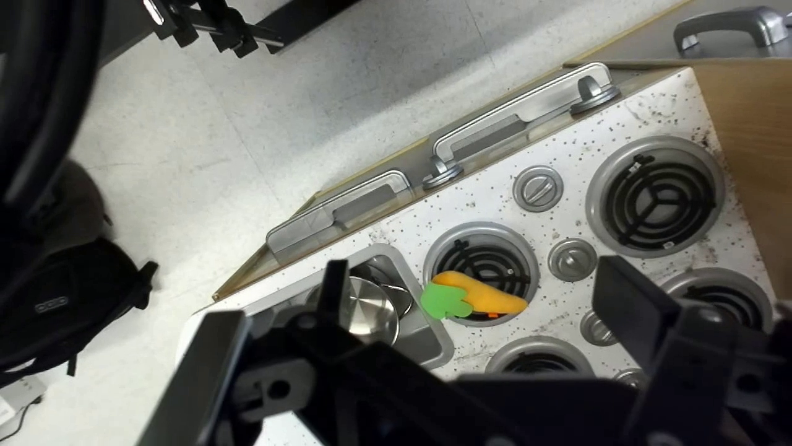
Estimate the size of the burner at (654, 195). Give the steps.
True size ≈ 12.8 cm
Opposite edges: (645, 139), (665, 254)
Apparent size = √((665 - 645)² + (254 - 139)²) = 117 px
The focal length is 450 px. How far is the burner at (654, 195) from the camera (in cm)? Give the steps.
Depth = focal length × true size / apparent size = 450 × 12.8 / 117 = 49.2 cm
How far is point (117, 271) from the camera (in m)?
1.239
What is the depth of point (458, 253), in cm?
52.4
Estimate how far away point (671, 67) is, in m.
0.475
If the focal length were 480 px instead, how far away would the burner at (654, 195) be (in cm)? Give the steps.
Depth = focal length × true size / apparent size = 480 × 12.8 / 117 = 52.5 cm
